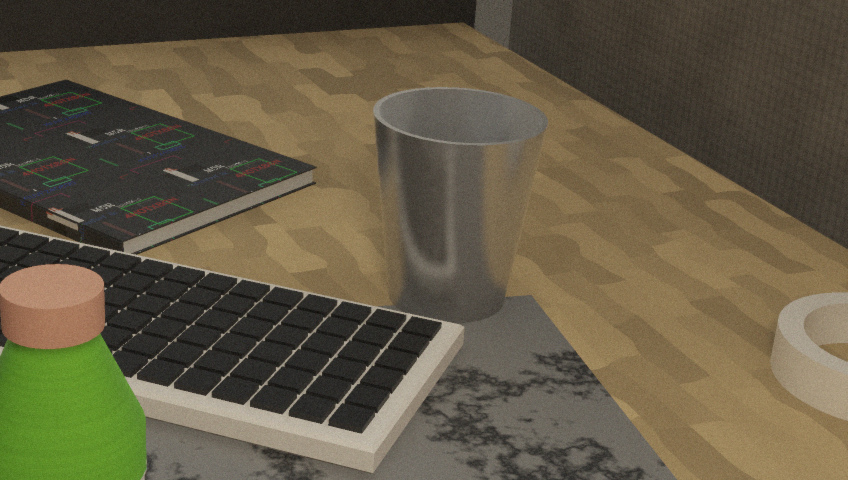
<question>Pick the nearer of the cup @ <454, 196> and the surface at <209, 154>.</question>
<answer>the cup @ <454, 196></answer>
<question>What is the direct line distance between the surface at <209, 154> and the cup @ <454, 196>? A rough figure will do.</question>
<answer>265 millimeters</answer>
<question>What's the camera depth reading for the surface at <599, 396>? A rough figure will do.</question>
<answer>691 millimeters</answer>
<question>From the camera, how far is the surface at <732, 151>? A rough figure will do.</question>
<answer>1070 millimeters</answer>
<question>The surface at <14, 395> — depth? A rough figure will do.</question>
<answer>414 millimeters</answer>
